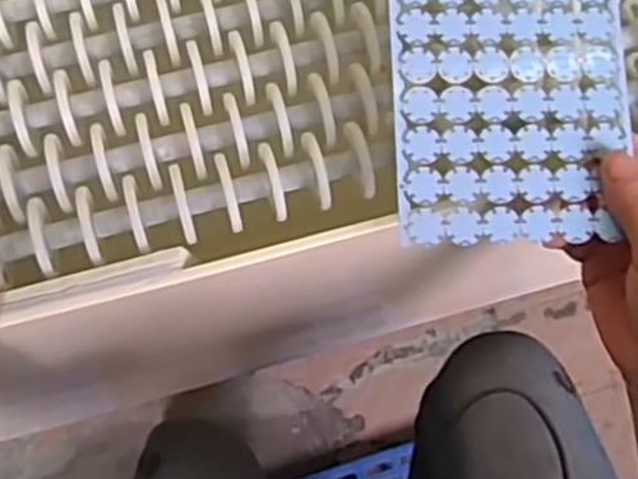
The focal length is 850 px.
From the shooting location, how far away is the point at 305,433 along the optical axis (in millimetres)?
1287

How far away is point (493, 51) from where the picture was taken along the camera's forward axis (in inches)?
16.25

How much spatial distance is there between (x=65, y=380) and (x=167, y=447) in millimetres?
124

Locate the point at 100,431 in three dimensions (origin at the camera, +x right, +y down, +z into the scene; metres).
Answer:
(-0.325, 0.282, 1.272)

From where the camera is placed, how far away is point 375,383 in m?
1.32

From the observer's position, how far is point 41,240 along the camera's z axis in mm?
416

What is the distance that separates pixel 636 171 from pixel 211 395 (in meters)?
0.99

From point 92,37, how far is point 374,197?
0.589ft

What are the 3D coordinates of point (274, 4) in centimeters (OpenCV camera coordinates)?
(-2.5, -13.2, 46.8)

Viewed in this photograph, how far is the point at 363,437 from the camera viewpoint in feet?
4.27

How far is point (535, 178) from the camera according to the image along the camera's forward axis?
16.04 inches

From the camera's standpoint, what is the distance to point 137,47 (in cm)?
46.2

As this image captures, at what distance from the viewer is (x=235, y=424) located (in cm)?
128.6

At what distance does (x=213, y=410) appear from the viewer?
1.29 metres

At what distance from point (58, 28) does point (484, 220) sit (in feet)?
0.85

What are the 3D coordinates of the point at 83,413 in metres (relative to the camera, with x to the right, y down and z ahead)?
(-0.186, 0.136, 0.676)

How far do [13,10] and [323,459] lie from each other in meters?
0.95
